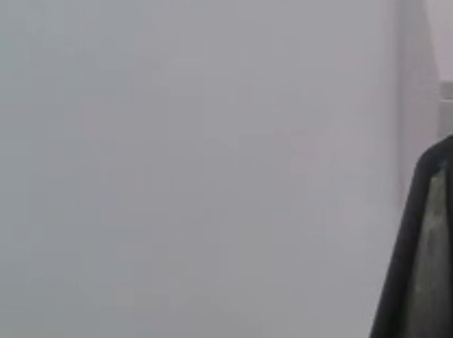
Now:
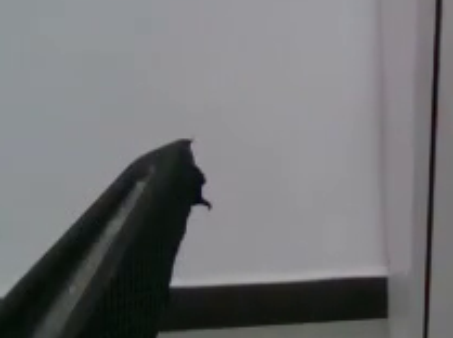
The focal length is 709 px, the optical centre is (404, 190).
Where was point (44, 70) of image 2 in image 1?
[122, 263]
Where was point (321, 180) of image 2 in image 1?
[345, 334]
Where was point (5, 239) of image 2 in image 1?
out of view
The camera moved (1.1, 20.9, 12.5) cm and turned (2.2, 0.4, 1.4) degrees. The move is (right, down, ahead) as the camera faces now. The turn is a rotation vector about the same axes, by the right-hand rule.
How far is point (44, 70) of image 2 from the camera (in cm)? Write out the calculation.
Match in image 1: (122, 263)
Lens distortion: small
With the camera's turn undone = (122, 263) rotated by (-2.2, -0.4, -1.4) degrees = (117, 298)
Shift in y = 298 − 70 = 228 px
Pixels from centre = 298 − 190 = 108 px
Depth = (focal length × move down − pixels from centre × move ahead) ÷ shift = (709 × 20.9 − 108 × 12.5) ÷ 228 = (14818.1 − 1350) ÷ 228 = 13468.1 ÷ 228 = 59.1 cm
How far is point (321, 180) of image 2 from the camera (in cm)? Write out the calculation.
Match in image 1: (345, 334)
Lens distortion: small
With the camera's turn undone = (345, 334) rotated by (-2.2, -0.4, -1.4) degrees = (343, 364)
Shift in y = 364 − 180 = 184 px
Pixels from centre = 364 − 190 = 174 px
Depth = (focal length × move down − pixels from centre × move ahead) ÷ shift = (709 × 20.9 − 174 × 12.5) ÷ 184 = (14818.1 − 2175) ÷ 184 = 12643.1 ÷ 184 = 68.7 cm
